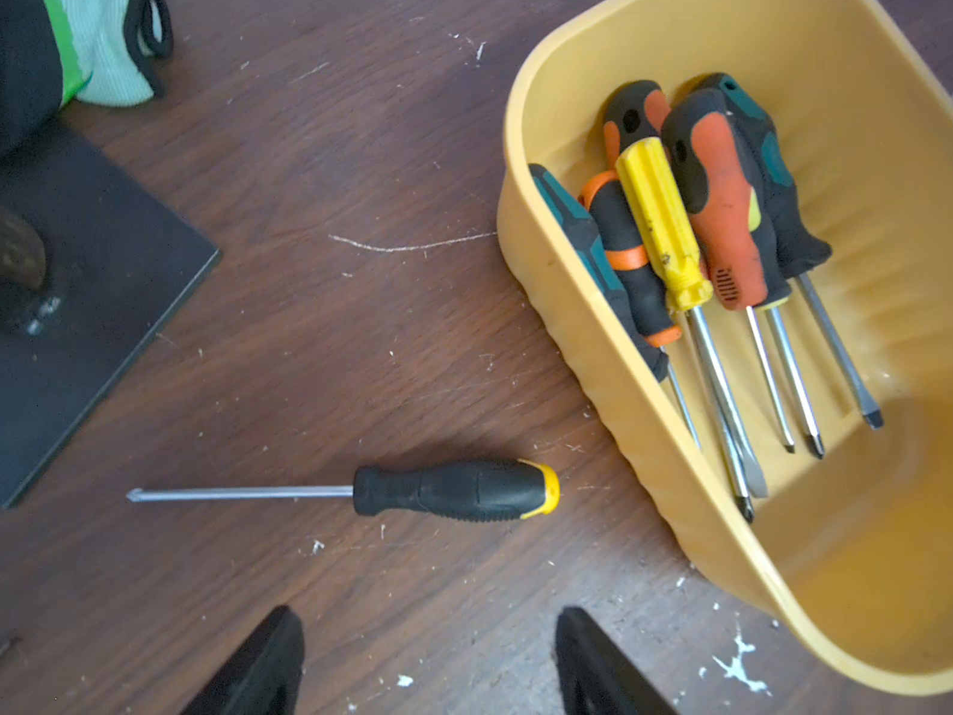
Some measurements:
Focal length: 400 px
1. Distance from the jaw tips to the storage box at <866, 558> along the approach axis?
0.064 m
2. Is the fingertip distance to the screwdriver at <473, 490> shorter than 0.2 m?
yes
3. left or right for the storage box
right
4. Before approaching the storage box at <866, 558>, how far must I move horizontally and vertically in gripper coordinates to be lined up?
0.195 m right, 0.056 m down
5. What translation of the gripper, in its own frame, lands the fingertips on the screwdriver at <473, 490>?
0.020 m right, 0.025 m down, 0.068 m forward
